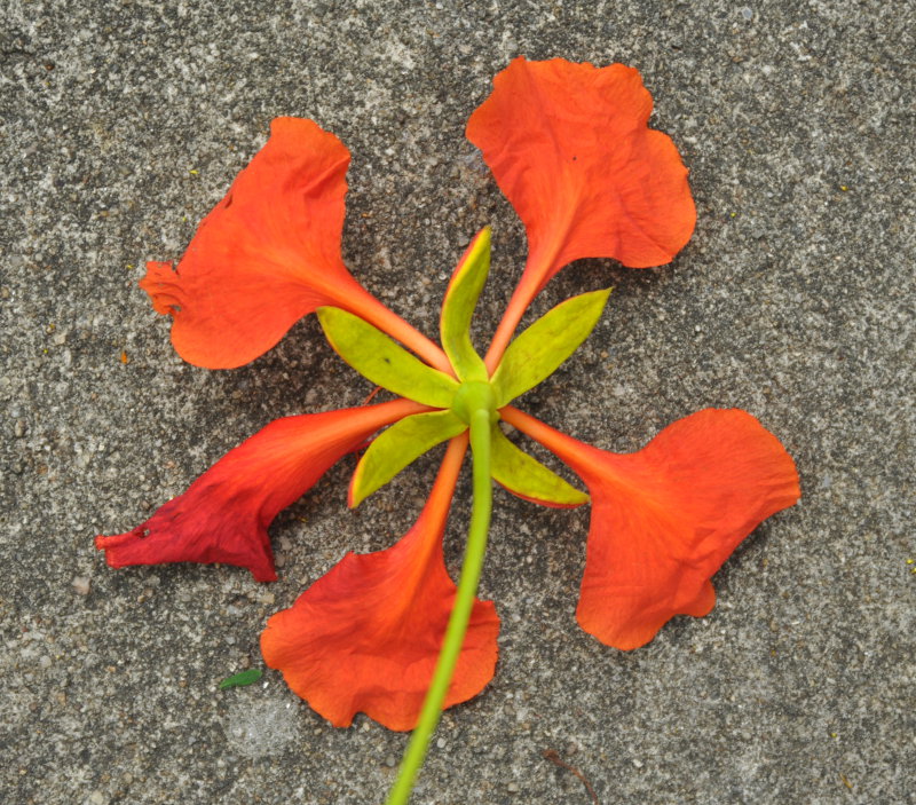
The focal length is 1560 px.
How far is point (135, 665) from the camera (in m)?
0.269
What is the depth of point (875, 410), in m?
0.270
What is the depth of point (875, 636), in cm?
27.1
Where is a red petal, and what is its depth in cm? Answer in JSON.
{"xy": [249, 491], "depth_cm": 25.1}
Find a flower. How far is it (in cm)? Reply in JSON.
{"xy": [440, 395], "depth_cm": 24.7}
